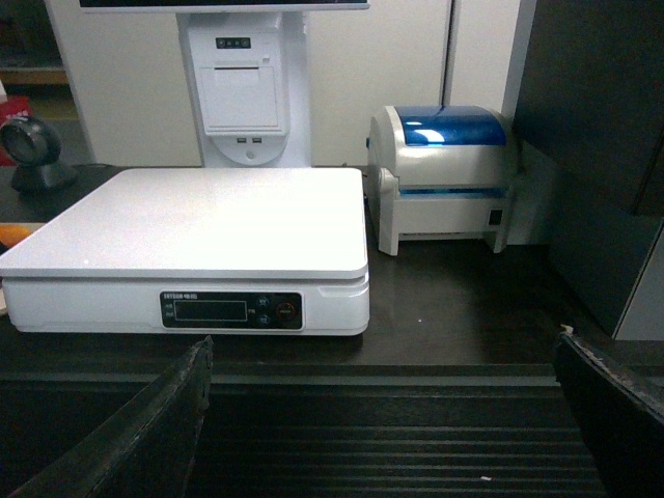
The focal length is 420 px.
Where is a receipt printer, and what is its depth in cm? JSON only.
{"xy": [441, 161], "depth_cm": 50.0}
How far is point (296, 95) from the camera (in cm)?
62.3
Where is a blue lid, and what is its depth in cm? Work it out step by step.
Pixel: (430, 132)
Edge pixels: (403, 126), (501, 126)
Size in pixels = 501 − 403 = 98 px
Real size ≈ 12.0 cm
Distance = focal length × real size / size in pixels = 420 × 12.0 / 98 = 51.4 cm
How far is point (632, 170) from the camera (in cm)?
30.8
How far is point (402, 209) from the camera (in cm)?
52.6
